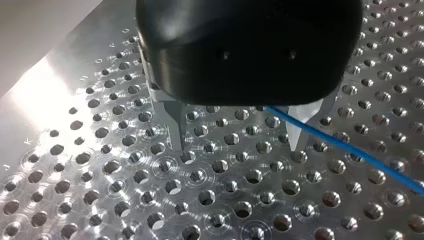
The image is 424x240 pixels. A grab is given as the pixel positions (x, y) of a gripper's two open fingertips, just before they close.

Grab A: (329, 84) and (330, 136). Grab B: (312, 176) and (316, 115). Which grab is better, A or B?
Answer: B

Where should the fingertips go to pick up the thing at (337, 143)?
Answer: [[292, 140], [416, 172]]

